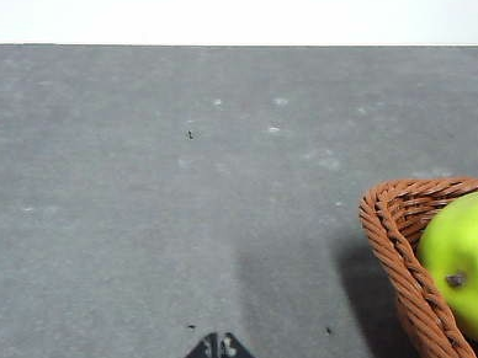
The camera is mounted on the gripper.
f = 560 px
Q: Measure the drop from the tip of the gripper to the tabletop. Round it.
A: 11 centimeters
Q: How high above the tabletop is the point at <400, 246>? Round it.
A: 6 centimeters
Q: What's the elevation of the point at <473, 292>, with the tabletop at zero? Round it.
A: 6 centimeters
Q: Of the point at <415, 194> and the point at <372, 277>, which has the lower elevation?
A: the point at <372, 277>
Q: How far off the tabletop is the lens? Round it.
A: 21 centimeters
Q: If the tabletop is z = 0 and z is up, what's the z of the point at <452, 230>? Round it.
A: 7 centimeters
